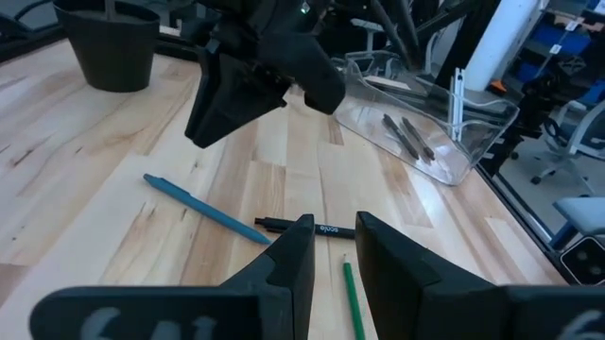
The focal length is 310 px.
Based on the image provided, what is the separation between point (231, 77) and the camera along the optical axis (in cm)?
22.7

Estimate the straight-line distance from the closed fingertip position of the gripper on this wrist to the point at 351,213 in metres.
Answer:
0.238

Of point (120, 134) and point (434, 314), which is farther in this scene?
point (120, 134)

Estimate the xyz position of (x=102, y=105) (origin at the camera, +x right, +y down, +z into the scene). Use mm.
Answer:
(-267, -89, 399)

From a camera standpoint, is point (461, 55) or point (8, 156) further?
point (461, 55)

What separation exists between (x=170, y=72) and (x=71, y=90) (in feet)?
0.529

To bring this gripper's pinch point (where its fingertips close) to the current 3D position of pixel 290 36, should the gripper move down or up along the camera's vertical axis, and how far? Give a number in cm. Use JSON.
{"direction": "up", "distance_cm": 10.1}

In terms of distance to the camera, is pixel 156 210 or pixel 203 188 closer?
pixel 156 210

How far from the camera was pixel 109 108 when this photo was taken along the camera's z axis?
0.397 meters

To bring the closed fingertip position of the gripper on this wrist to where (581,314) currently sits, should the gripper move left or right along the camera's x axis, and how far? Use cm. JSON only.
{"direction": "right", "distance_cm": 2.2}

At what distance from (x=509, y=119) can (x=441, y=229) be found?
0.212 metres

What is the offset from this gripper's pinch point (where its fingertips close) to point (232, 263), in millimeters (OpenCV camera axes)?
(-71, 57, 144)

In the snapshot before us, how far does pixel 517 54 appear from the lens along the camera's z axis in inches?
148.77

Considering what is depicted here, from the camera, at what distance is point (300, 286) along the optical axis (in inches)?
2.48

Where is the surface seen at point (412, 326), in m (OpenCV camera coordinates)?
(0.022, 0.031, 0.062)

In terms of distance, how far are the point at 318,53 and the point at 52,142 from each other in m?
0.308

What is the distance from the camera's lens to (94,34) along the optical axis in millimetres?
373

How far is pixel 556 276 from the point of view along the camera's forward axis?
13.34 inches

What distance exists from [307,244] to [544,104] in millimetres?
802

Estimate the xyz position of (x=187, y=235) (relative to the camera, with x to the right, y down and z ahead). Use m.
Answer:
(-0.103, 0.055, 0.266)

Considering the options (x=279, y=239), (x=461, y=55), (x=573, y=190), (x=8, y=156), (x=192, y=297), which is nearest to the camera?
(x=192, y=297)

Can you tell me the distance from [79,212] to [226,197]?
0.125 meters

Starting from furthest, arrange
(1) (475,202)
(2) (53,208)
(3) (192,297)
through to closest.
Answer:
(1) (475,202) → (2) (53,208) → (3) (192,297)

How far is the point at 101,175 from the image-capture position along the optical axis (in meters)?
0.298

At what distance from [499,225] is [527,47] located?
4.451m

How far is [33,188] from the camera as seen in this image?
10.50 inches

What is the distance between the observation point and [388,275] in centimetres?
7.3
